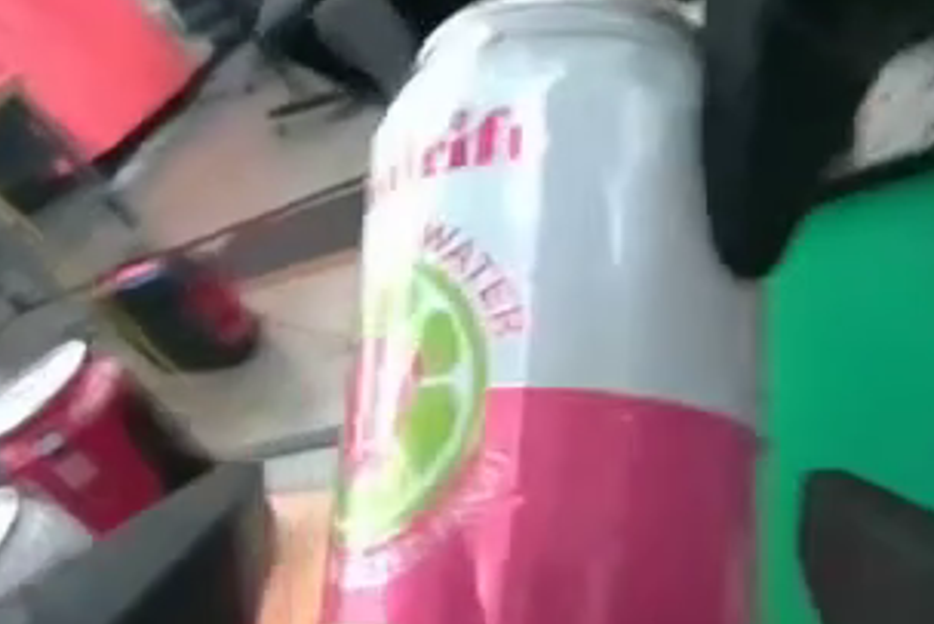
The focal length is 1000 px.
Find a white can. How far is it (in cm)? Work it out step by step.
Position in the image: (542, 514)
Edges: (350, 421), (750, 424)
Apparent size = √((750 - 350)² + (424 - 421)²) = 400 px
Real size ≈ 5.5 cm
Depth = focal length · real size / apparent size = 1000 · 5.5 / 400 = 13.8 cm
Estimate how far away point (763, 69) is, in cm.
13.9
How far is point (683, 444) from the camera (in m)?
0.13
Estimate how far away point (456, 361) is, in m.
0.14
